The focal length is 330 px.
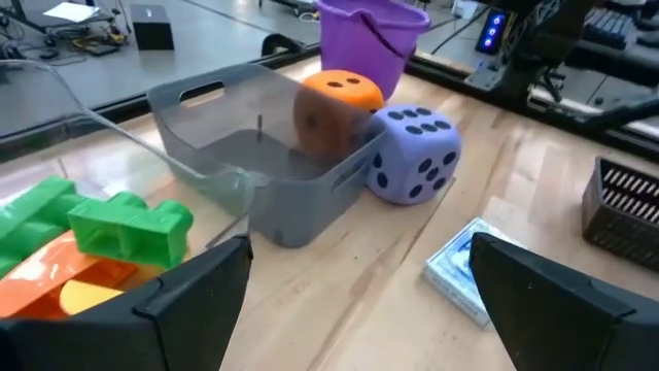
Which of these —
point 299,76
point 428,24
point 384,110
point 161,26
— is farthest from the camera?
point 161,26

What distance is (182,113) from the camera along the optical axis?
13.29 inches

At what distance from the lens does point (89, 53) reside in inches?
114.18

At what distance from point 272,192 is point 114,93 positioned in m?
2.781

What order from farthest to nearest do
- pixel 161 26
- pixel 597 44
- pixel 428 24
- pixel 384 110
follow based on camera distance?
pixel 161 26 > pixel 597 44 > pixel 428 24 > pixel 384 110

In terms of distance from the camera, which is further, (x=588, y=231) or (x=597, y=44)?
(x=597, y=44)

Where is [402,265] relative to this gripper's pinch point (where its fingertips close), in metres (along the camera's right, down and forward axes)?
(0.050, 0.046, 0.177)

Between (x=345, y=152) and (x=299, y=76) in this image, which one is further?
(x=299, y=76)

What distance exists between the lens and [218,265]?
0.273ft

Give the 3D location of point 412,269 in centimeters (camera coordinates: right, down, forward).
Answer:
(6.8, 6.8, 28.4)

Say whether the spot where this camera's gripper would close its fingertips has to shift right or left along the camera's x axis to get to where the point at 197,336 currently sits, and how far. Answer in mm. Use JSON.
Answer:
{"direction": "left", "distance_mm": 40}

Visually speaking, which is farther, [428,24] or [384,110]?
[428,24]

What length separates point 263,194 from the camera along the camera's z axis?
24.9cm

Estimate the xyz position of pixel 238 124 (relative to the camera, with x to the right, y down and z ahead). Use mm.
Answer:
(-114, -79, 406)

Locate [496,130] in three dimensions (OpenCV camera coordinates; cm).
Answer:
(26.5, -9.5, 53.5)

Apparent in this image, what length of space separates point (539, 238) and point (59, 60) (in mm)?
3600

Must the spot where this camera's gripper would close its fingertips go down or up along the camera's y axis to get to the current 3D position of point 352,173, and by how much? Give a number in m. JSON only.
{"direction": "up", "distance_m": 0.033}

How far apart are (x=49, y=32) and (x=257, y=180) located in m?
3.797

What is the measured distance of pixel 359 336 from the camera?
0.231 meters

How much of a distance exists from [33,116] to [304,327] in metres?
0.378

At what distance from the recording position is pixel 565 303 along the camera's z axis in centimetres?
6.8

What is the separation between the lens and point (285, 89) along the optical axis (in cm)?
37.0

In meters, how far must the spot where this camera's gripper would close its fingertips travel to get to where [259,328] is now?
0.152

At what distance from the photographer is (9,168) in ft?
1.023

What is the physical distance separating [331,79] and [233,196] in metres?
0.181

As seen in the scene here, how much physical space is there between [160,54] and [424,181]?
11.368 ft

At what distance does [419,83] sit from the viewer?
643mm
